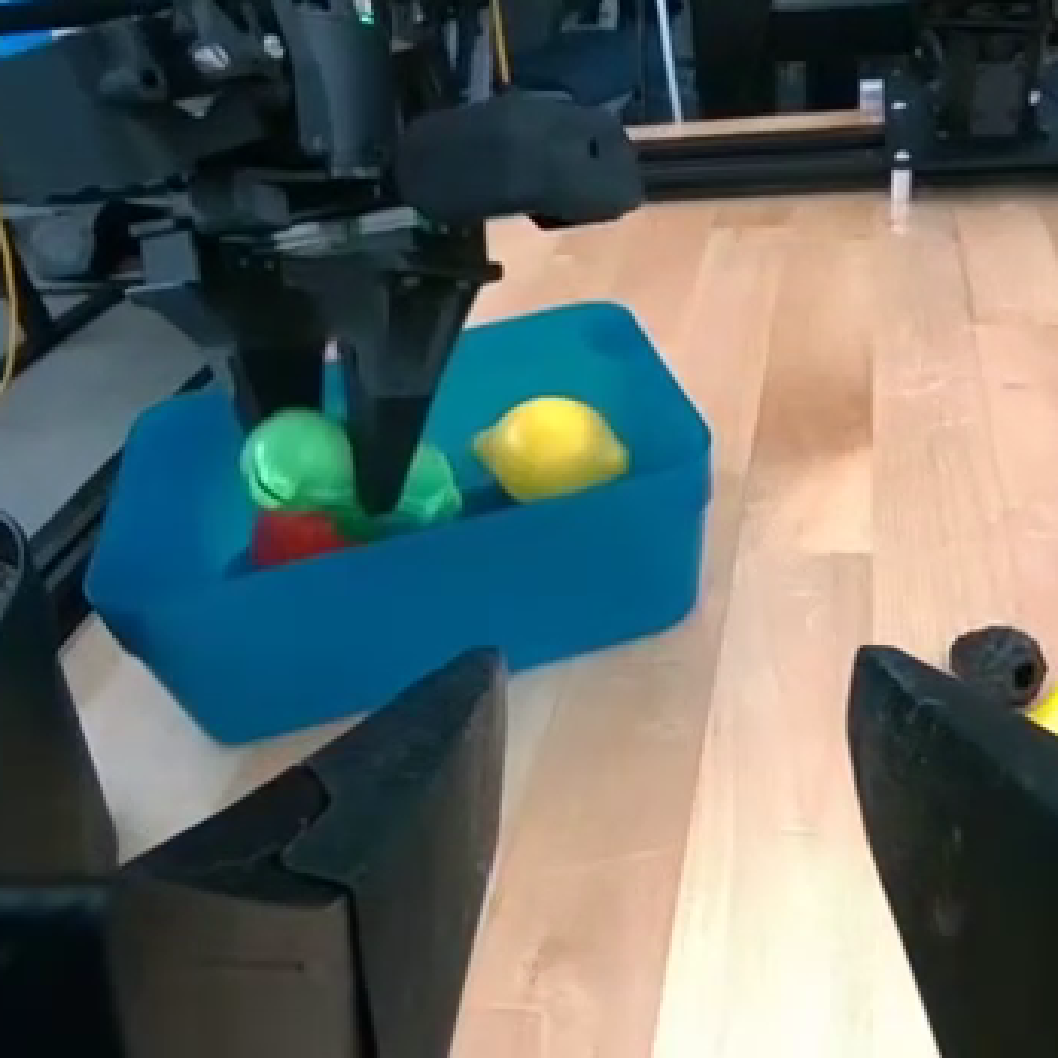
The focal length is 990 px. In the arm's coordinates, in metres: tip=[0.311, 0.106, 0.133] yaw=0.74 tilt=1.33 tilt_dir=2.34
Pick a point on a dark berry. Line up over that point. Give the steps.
Dark berry: pixel (995, 652)
Spot straight below the gripper: below the picture
Error right in the picture: about 0.086 m
Error up in the picture: about 0.125 m
Picture right, in the arm's axes = (cos(yaw), sin(yaw)) = (cos(0.74), sin(0.74)) = (0.738, 0.674)
Picture up, in the arm's axes = (-sin(yaw), cos(yaw)) = (-0.674, 0.738)
Move = error right * picture right + error up * picture up = 0.086 * (0.738, 0.674) + 0.125 * (-0.674, 0.738) = (-0.021, 0.150) m
Target = tip + move = (0.311, 0.106) + (-0.021, 0.150) = (0.290, 0.256) m
Distance to move = sqrt((-0.021)^2 + 0.150^2) = 0.151 m
Lined up already (within 0.02 m)? 0.151 >= 0.02, so no
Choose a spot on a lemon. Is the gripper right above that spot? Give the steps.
Lemon: pixel (548, 448)
Spot straight below the gripper: below the picture
Error right in the picture: about -0.037 m
Error up in the picture: about 0.209 m
Picture right, in the arm's axes = (cos(yaw), sin(yaw)) = (cos(0.74), sin(0.74)) = (0.738, 0.674)
Picture up, in the arm's axes = (-sin(yaw), cos(yaw)) = (-0.674, 0.738)
Move = error right * picture right + error up * picture up = -0.037 * (0.738, 0.674) + 0.209 * (-0.674, 0.738) = (-0.168, 0.129) m
Target = tip + move = (0.311, 0.106) + (-0.168, 0.129) = (0.143, 0.235) m
Distance to move = sqrt((-0.168)^2 + 0.129^2) = 0.212 m
Lined up (within 0.02 m)? 0.212 >= 0.02, so no
